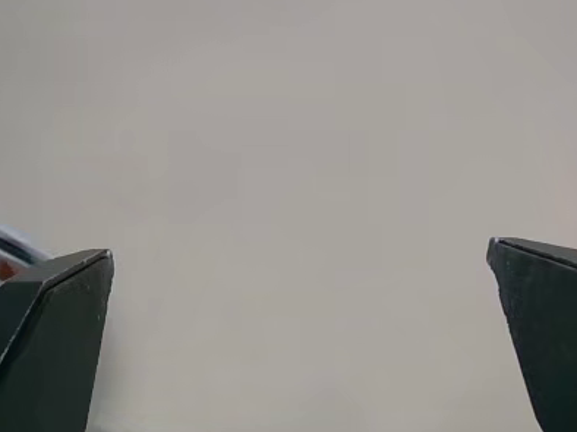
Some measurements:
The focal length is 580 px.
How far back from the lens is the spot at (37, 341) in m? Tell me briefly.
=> Estimated at 0.07 meters.
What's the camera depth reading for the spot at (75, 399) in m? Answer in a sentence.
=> That's 0.08 meters.
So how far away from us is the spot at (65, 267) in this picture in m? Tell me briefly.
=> Around 0.09 meters.
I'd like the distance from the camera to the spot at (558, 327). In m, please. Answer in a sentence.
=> I'd estimate 0.09 meters.
